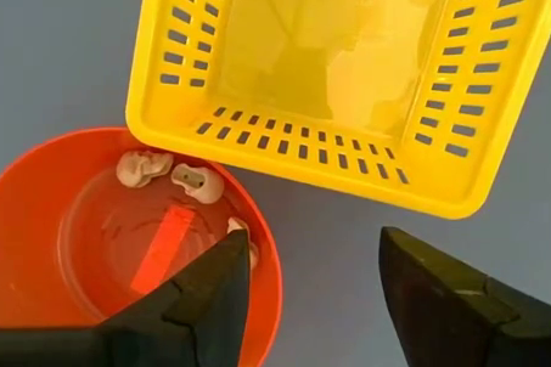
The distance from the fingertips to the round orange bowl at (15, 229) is 12 centimetres.
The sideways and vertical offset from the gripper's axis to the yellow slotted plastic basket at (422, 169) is 4 centimetres to the right and 1 centimetre up.
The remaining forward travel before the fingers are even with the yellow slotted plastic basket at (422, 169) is 4 centimetres.
